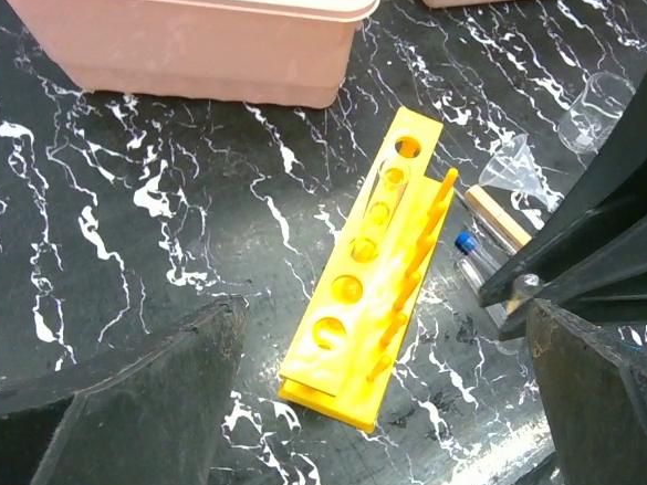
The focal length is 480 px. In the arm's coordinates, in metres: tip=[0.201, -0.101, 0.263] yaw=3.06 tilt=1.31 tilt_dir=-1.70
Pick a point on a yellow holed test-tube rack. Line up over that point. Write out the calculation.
Yellow holed test-tube rack: at (336, 366)
Going straight down, the gripper lands at: (334, 386)
Error right in the image ≈ 0.001 m
Error up in the image ≈ 0.012 m
Image right, in the arm's axes = (cos(yaw), sin(yaw)) = (cos(3.06), sin(3.06)) = (-0.997, 0.082)
Image up, in the arm's axes = (-sin(yaw), cos(yaw)) = (-0.082, -0.997)
Move = error right × image right + error up × image up = 0.001 × (-0.997, 0.082) + 0.012 × (-0.082, -0.997) = (-0.002, -0.012) m
New position = tip + move = (0.201, -0.101) + (-0.002, -0.012) = (0.199, -0.113) m
Length of the move = √((-0.002)² + (-0.012)²) = 0.012 m
Already lined up (within 0.02 m)? 0.012 < 0.02, so yes
